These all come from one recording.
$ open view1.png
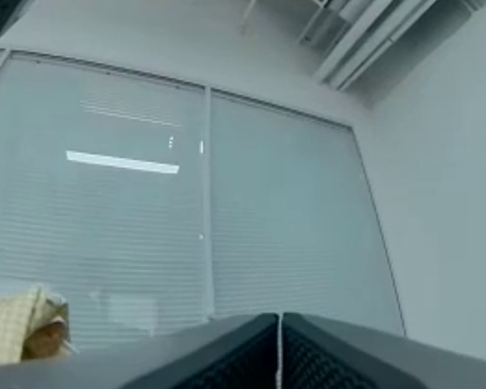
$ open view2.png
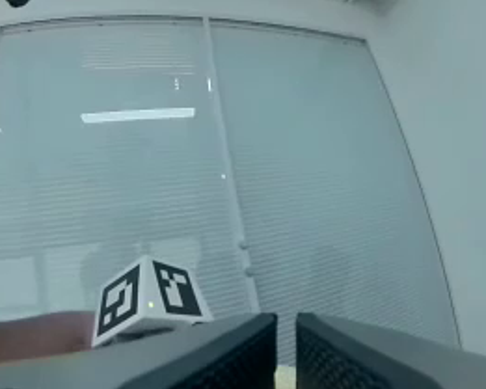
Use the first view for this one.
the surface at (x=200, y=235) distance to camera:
1.22 m
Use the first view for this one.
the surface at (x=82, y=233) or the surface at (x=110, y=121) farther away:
the surface at (x=110, y=121)
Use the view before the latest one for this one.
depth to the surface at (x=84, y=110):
1.26 m
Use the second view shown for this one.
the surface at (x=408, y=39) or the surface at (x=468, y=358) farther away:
the surface at (x=408, y=39)
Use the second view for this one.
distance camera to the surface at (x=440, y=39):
1.33 m
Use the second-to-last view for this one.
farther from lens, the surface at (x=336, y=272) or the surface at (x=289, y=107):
the surface at (x=289, y=107)
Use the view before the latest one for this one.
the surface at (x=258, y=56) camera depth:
1.91 m
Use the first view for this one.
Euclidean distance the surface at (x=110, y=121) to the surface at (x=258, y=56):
1.16 m
